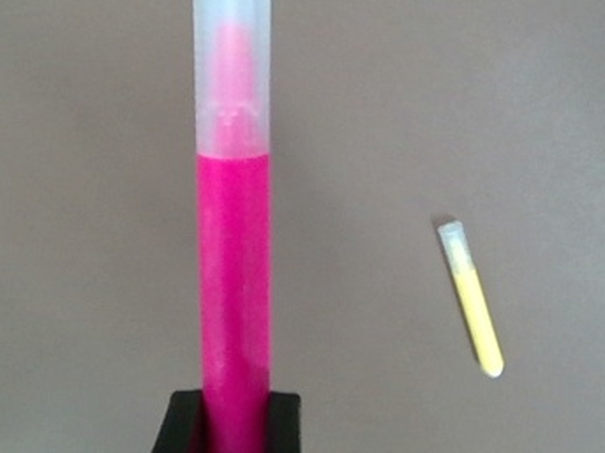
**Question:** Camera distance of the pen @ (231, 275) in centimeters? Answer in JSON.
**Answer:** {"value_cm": 13.4}

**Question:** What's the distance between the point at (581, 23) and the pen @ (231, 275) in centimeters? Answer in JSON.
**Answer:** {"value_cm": 34.9}

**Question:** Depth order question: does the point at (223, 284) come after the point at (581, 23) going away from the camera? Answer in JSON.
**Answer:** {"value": false}

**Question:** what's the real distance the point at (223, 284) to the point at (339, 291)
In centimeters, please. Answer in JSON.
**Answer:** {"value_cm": 34.7}

